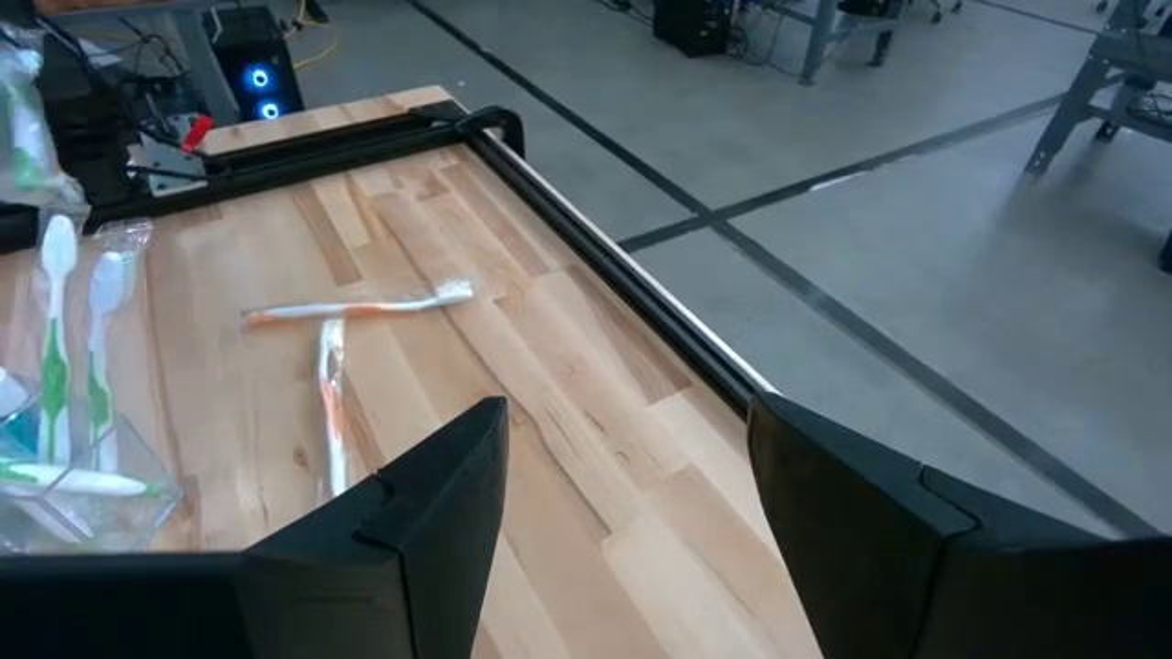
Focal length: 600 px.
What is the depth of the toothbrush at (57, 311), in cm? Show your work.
True span: about 13.6 cm
Edges: (56, 462), (59, 215)
Apparent span = sqrt((59 - 56)^2 + (462 - 215)^2) = 247 px
Distance = focal length * true span / apparent span = 600 * 13.6 / 247 = 33.0 cm
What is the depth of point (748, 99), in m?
2.906
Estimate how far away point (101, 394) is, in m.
0.307
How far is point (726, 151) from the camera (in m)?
2.521
